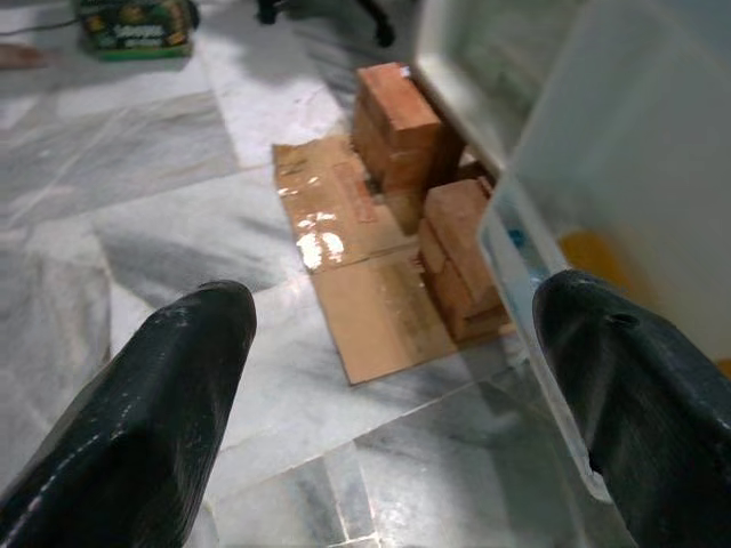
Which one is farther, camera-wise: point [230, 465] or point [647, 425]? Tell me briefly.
Point [230, 465], I'd say.

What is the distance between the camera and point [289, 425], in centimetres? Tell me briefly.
Around 74.4 cm.

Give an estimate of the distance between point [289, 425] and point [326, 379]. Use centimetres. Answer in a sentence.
My estimate is 9.6 cm.

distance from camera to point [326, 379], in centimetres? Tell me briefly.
Close to 79.1 cm.

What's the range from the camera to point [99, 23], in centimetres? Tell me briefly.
Estimated at 109.9 cm.

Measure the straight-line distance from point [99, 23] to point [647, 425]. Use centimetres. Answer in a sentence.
I'd say 137.9 cm.

